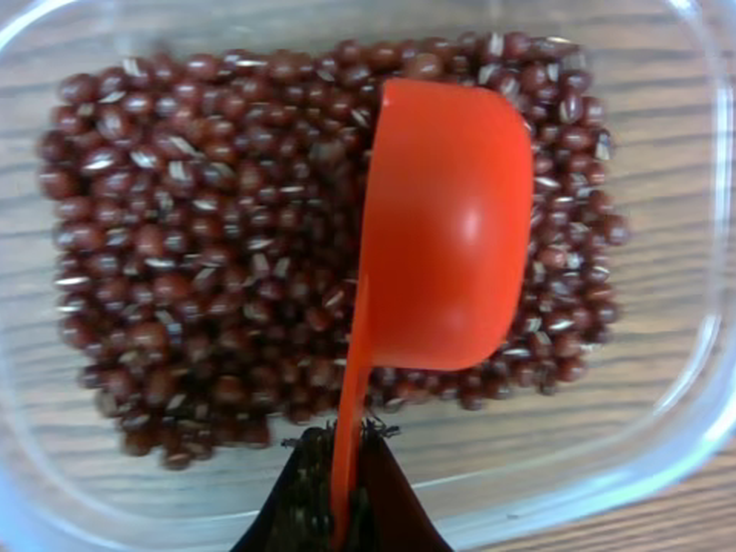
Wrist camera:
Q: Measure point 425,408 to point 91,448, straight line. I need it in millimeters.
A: Close to 109 millimeters.
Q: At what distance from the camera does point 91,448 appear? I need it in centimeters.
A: Looks like 15.5 centimeters.
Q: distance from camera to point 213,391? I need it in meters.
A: 0.116 meters.
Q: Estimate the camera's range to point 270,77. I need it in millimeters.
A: Approximately 118 millimeters.
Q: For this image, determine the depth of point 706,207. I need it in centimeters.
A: That's 17.8 centimeters.
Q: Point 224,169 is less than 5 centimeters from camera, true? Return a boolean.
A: false
